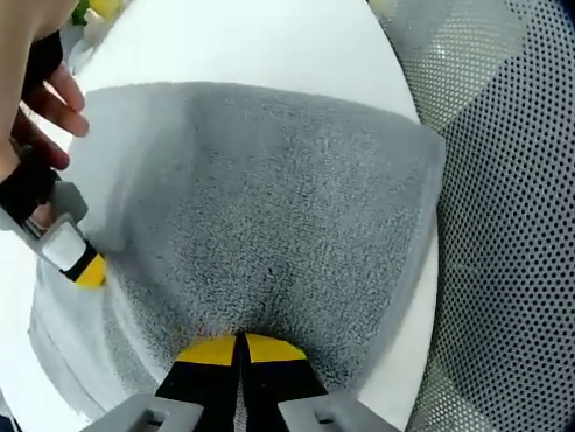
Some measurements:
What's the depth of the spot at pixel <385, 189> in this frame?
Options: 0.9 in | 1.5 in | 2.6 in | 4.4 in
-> 4.4 in
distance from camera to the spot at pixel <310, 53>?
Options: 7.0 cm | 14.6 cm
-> 14.6 cm
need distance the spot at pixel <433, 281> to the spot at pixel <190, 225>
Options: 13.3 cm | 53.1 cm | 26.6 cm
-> 13.3 cm
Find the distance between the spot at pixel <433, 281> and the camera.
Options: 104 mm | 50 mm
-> 104 mm
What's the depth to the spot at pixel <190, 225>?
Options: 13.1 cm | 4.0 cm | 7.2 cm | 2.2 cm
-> 13.1 cm
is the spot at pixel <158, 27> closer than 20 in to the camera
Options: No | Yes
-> Yes
